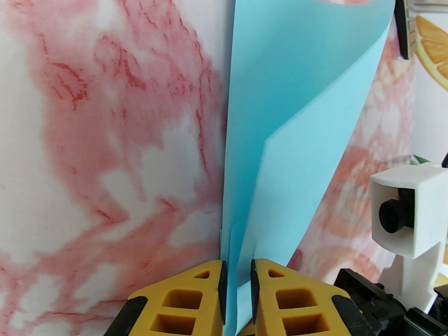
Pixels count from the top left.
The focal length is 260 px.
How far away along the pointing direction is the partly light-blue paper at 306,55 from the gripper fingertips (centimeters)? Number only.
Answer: 4.8
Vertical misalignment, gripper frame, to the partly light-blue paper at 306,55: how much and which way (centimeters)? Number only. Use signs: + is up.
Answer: +6.8
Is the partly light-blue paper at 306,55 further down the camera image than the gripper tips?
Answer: no
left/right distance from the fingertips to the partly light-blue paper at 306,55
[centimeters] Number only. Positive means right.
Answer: +3.7
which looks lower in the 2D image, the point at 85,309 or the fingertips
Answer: the point at 85,309
